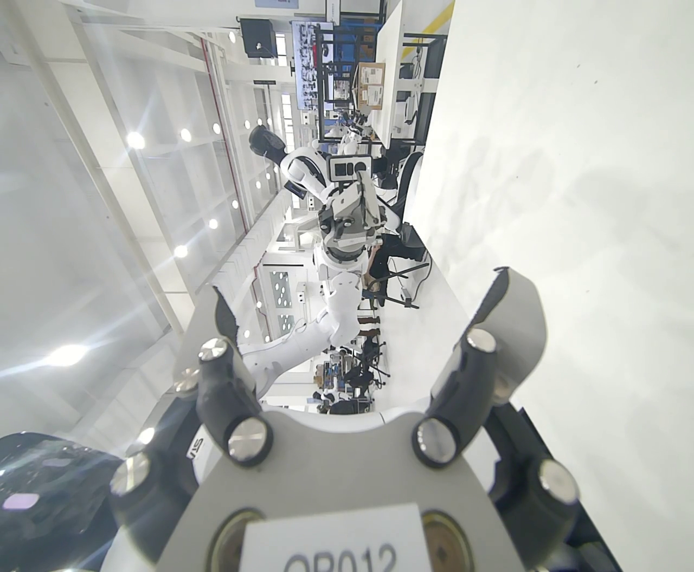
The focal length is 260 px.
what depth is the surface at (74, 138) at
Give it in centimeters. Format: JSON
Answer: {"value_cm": 274.9}
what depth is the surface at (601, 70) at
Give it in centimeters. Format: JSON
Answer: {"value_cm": 18.3}
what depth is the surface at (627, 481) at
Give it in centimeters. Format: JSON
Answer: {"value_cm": 16.0}
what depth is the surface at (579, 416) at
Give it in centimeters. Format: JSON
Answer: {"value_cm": 19.4}
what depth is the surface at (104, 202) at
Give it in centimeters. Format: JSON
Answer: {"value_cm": 316.0}
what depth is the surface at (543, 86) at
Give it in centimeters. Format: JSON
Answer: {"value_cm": 23.8}
